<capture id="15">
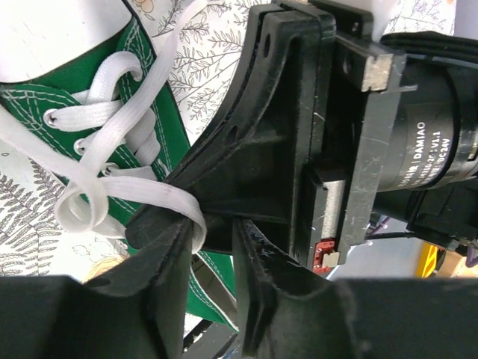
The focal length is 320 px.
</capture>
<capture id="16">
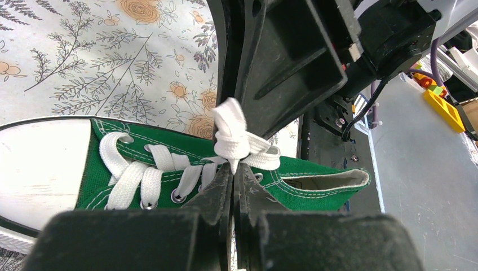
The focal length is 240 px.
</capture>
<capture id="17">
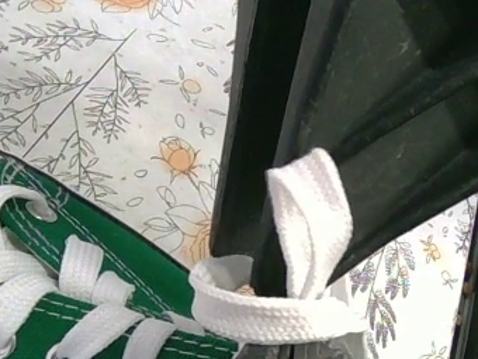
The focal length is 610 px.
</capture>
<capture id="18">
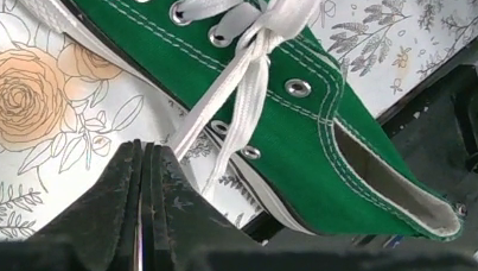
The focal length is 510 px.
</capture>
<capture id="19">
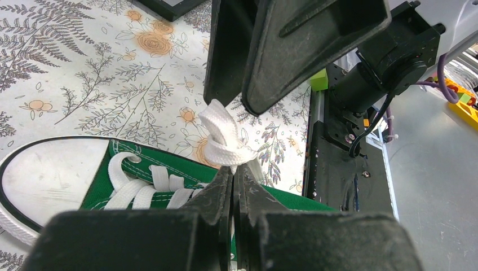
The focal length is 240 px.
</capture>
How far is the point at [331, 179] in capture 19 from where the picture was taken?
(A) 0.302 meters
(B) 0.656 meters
A
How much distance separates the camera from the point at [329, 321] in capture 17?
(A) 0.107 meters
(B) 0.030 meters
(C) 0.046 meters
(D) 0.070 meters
A
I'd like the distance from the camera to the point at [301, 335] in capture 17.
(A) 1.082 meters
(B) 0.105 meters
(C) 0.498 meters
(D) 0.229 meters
B
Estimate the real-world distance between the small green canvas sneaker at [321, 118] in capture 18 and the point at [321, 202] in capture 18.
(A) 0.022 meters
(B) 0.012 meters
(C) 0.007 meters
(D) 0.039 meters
D
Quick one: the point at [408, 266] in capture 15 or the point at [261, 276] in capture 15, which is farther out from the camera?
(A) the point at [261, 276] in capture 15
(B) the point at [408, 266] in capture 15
B
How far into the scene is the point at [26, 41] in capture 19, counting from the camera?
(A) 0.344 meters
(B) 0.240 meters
B
